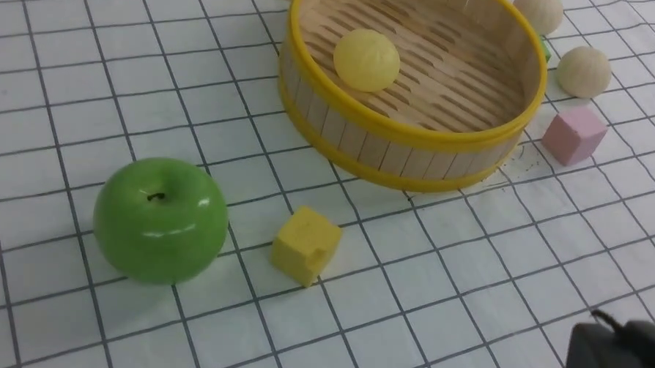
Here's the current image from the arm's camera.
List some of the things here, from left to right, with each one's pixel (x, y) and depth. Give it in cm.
1. green apple: [163, 221], 38.9 cm
2. yellow cube: [307, 242], 44.0 cm
3. pale yellow ball: [365, 61], 51.4 cm
4. pink cube: [575, 133], 55.8 cm
5. beige ball: [584, 72], 62.0 cm

